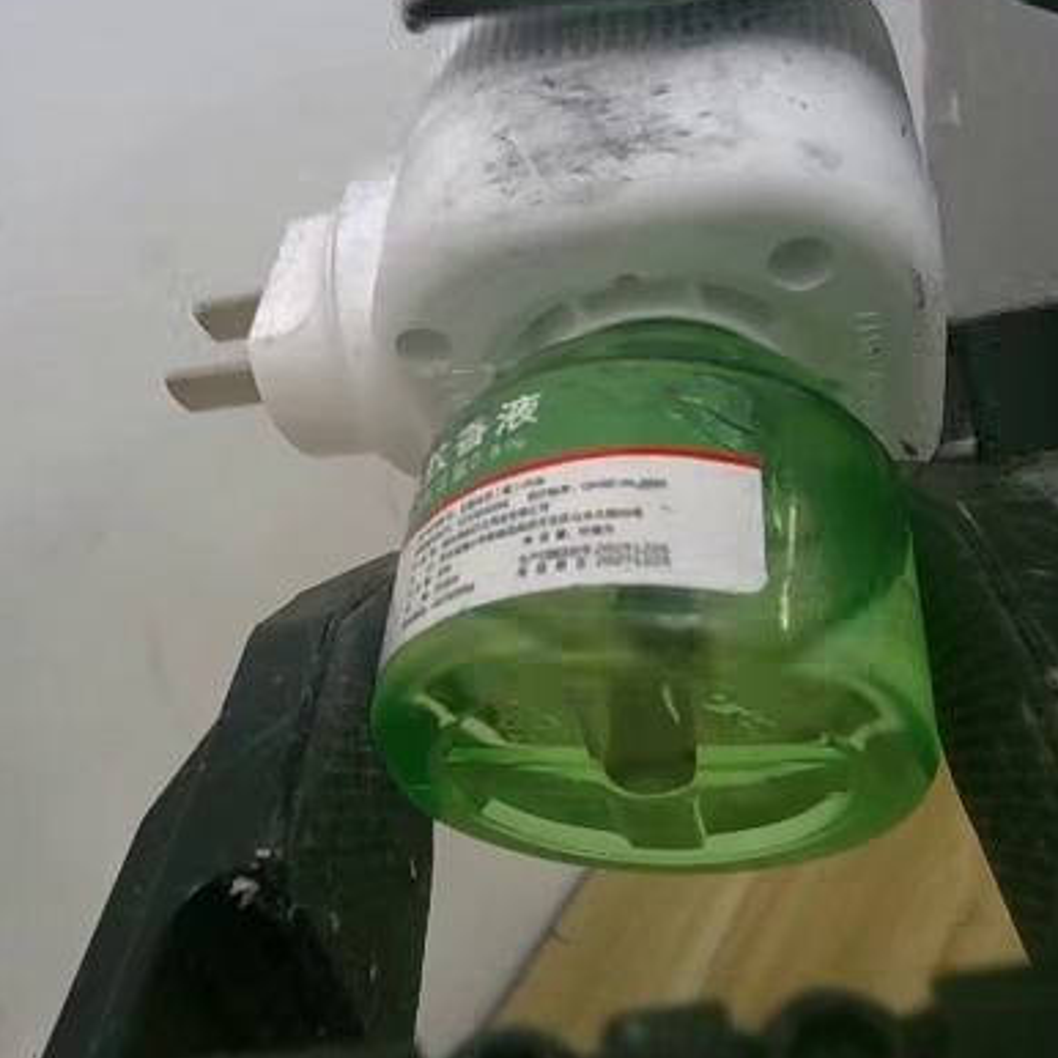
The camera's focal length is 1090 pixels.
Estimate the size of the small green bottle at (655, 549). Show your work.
True span ≈ 4.4 cm
Edge pixels: (655, 324), (655, 867)
Span in the image = 867 - 324 = 543 px
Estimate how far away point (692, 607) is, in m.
0.066
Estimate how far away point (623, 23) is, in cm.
9.0
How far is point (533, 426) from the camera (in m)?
0.077
